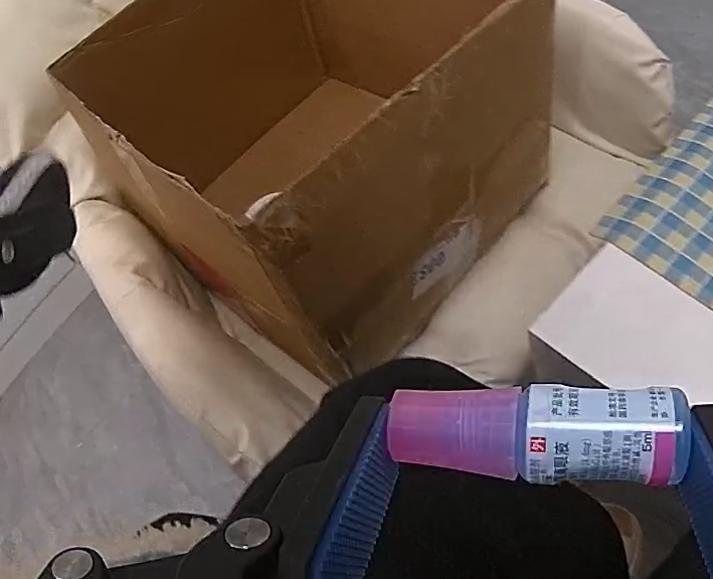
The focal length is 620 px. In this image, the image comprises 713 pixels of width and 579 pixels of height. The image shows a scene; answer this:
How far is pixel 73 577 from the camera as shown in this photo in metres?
0.072

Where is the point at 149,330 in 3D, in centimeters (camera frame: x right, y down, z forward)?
(-14.3, 2.8, 40.7)

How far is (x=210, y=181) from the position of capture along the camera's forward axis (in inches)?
24.65

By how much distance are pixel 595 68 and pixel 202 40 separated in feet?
1.171

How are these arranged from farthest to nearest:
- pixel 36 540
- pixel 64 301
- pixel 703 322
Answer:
1. pixel 64 301
2. pixel 36 540
3. pixel 703 322

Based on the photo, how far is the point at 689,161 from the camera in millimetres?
448

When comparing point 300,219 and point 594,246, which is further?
point 594,246

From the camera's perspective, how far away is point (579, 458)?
99mm

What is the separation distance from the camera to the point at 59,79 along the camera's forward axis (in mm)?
442

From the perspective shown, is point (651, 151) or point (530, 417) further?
point (651, 151)

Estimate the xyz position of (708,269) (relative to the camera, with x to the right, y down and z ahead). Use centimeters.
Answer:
(25.2, -1.3, 39.7)

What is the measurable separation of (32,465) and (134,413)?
0.266 metres

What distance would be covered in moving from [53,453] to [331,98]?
83.5cm

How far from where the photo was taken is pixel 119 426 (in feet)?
3.338

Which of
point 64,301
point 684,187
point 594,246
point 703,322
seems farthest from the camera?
point 64,301

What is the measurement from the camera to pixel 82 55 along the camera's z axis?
44.8 centimetres

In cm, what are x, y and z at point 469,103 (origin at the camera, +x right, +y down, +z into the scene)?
(6.5, -11.3, 36.0)

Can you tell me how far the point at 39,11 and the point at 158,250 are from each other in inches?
10.44

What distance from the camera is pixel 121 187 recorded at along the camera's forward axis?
495 millimetres

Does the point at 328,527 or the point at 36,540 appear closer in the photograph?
the point at 328,527

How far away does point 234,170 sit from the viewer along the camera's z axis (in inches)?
24.77

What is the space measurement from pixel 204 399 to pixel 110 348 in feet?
2.716

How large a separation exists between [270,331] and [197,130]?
0.233 m
